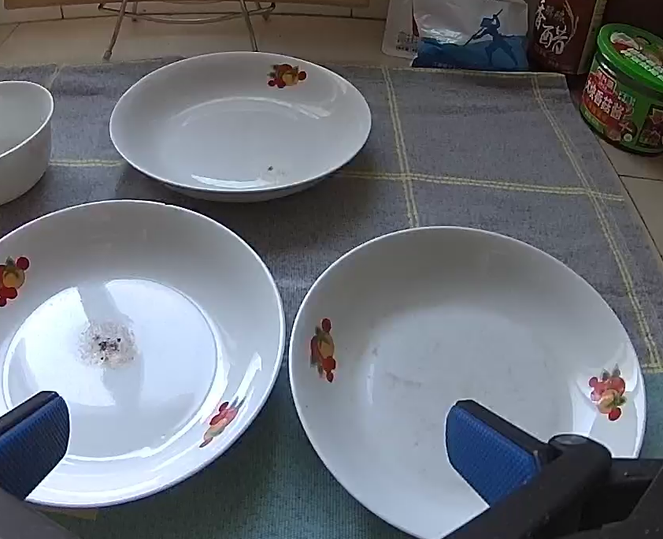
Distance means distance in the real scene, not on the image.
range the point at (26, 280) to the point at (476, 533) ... 0.30 m.
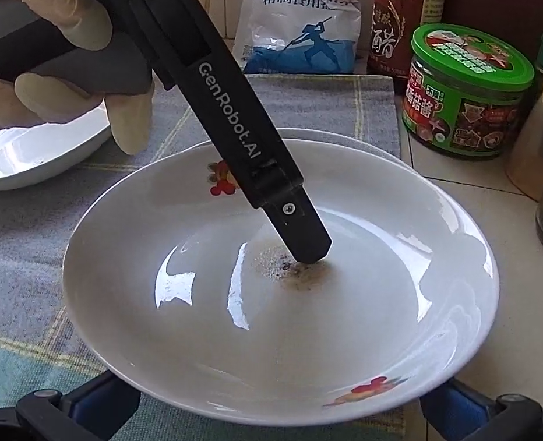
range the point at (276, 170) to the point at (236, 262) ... 0.05 m.
